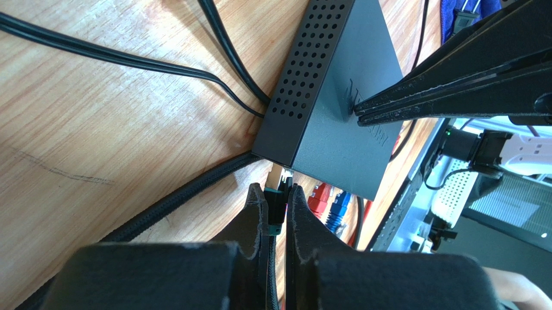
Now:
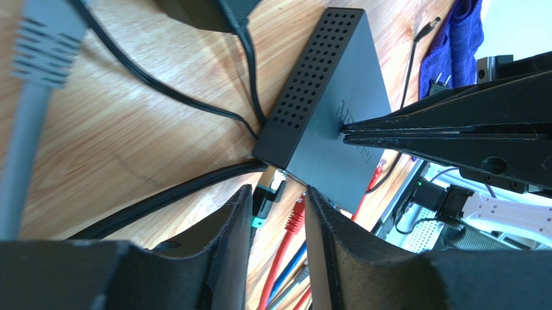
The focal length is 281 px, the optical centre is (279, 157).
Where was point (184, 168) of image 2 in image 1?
[143, 156]
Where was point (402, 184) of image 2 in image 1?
[428, 137]
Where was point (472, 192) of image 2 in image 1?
[510, 134]
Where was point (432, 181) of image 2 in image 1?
[462, 128]
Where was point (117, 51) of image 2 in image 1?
out of view
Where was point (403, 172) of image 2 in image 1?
[429, 123]
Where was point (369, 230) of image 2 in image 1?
[393, 190]
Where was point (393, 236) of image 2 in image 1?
[423, 193]
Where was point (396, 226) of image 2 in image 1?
[425, 182]
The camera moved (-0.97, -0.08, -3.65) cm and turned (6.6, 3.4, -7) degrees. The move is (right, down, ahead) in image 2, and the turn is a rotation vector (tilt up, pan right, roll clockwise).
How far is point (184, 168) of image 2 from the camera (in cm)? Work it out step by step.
Same point in image 1: (143, 156)
Lens distortion: small
Without the rotation = (143, 156) rotated by (-6.6, -3.4, 7) degrees = (121, 171)
Parallax in x = 121 - 184 = -63 px
Pixels from centre = 121 - 279 = -158 px
Depth = (focal length * move right - pixels from centre * move ahead) / parallax = (281 * (-0.97) - (-158) * (-3.65)) / (-63) = (-272.57 - 576.7) / (-63) = -849.27 / (-63) = 13.5 cm
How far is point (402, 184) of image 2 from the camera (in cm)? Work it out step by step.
Same point in image 1: (428, 137)
Lens distortion: small
Without the rotation = (428, 137) rotated by (-6.6, -3.4, 7) degrees = (407, 186)
Parallax in x = 407 - 402 = 5 px, too small to triangulate
Depth: about 58.3 cm
